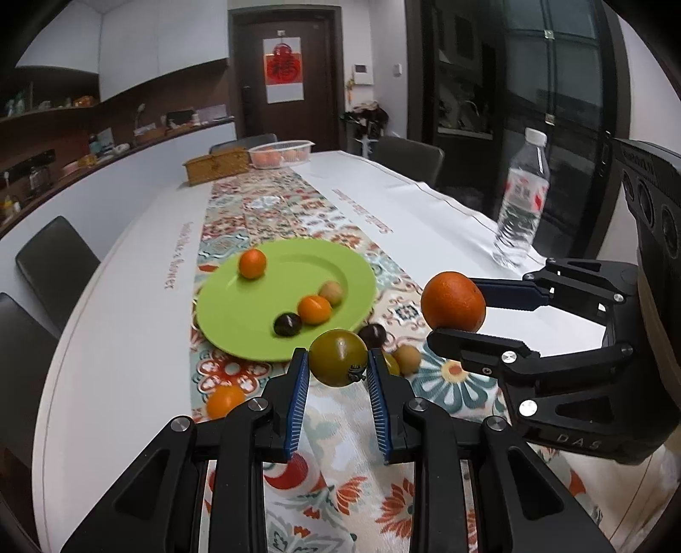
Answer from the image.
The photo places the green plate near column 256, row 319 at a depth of 29.0 cm.
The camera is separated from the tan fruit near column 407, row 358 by 22.2 cm.
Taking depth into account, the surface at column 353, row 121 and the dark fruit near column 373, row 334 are 223.5 cm apart.
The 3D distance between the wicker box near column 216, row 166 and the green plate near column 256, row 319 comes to 85.1 cm.
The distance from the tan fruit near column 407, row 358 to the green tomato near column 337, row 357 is 13.1 cm.
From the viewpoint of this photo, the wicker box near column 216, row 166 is 85.8 cm away.
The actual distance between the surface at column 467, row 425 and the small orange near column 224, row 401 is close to 18.5 cm.
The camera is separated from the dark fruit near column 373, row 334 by 24.8 cm.
